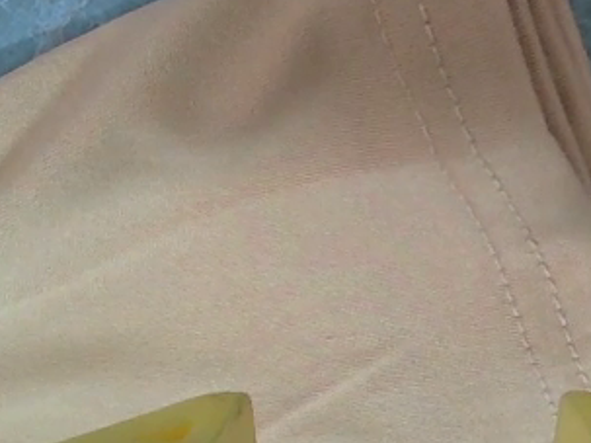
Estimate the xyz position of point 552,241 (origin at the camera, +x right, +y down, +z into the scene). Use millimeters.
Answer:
(39, 3, 111)

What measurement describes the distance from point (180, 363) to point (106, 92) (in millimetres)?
55

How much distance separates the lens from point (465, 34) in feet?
0.30

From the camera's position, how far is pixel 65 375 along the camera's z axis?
0.16 meters

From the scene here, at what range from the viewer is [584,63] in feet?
0.35

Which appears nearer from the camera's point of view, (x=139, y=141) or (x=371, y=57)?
(x=371, y=57)

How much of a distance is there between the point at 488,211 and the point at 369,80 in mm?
27

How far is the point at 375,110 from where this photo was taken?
0.10 m

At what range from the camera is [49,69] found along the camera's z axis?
124mm

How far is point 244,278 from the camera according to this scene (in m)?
0.14

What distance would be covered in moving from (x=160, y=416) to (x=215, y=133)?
4.4cm

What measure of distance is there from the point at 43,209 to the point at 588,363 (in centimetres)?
9.1

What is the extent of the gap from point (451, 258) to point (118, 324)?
0.06 metres

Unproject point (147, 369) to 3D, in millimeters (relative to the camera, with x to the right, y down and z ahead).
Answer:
(-27, 27, 151)

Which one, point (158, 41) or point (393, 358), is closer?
point (158, 41)

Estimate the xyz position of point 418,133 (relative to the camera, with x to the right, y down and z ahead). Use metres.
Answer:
(0.017, -0.012, 0.104)

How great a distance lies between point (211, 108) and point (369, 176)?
2.5 centimetres

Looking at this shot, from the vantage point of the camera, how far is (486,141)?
3.92 inches

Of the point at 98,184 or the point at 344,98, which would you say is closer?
the point at 344,98

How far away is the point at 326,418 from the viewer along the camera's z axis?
0.467 feet

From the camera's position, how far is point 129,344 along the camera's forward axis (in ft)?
0.49
